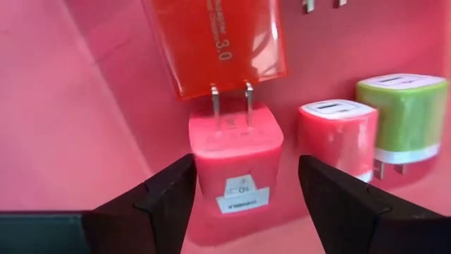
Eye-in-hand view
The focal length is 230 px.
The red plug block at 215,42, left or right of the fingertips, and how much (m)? left by 0.014 m
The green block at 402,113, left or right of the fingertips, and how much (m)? right by 0.062 m
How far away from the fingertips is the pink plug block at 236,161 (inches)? about 1.1 in
